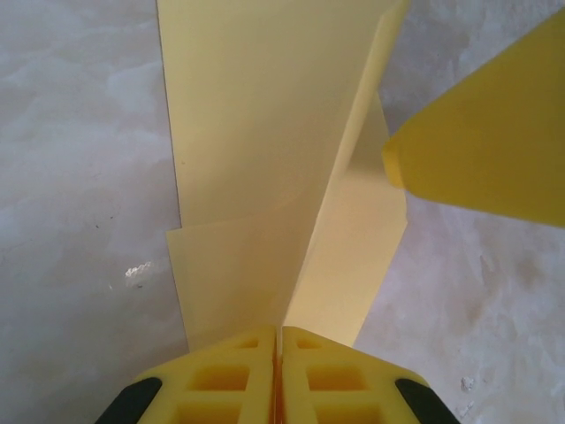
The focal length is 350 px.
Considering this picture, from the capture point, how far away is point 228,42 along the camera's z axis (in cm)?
12.1

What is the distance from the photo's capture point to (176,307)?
9.4 cm

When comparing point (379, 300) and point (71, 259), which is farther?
point (379, 300)

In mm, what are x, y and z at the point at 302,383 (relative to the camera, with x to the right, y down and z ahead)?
(4, 31, 62)

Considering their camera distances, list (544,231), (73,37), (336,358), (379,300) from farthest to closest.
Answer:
(544,231), (379,300), (73,37), (336,358)

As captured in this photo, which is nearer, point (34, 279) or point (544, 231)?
point (34, 279)

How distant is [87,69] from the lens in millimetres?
95

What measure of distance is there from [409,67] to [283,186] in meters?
0.107

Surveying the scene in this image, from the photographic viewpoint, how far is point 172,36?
4.34 inches

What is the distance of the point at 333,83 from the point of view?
0.478 feet

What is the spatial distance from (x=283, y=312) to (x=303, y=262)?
0.018 meters

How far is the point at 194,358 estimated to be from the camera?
0.071 m

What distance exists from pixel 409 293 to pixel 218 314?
8.3cm

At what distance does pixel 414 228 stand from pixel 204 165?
0.315ft

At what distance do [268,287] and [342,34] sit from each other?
0.118 m

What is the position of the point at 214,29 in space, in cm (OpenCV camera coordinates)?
(-2.3, -6.3, 11.9)

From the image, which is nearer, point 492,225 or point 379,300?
point 379,300

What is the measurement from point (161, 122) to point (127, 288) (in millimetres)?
48

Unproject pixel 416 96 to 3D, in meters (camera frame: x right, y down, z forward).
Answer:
(0.066, -0.057, 0.174)

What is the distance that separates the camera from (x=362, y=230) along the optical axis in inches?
5.33

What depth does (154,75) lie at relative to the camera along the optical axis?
0.343 ft

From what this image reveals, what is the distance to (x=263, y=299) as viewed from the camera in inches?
4.21

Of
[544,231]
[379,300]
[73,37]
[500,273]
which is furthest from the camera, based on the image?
[544,231]
